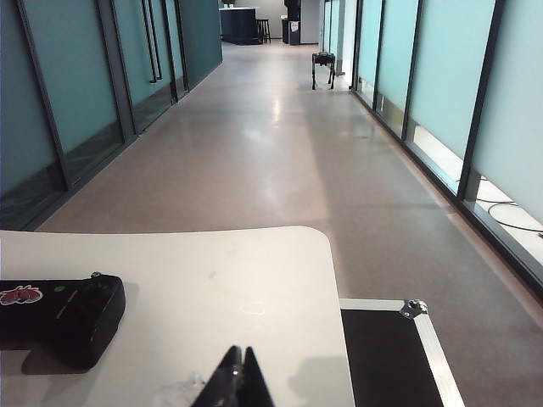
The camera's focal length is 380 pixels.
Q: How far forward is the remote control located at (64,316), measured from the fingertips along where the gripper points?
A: 8.4 in
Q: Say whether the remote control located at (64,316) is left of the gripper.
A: yes
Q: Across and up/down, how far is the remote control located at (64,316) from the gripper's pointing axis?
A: left: 8.5 in, down: 9.0 in
